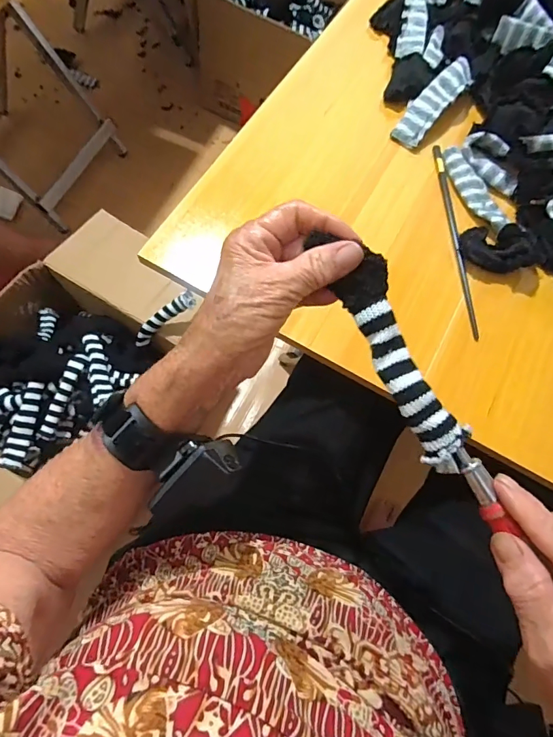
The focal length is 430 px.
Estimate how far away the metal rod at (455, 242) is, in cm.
45.0
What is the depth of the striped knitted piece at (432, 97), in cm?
48.9
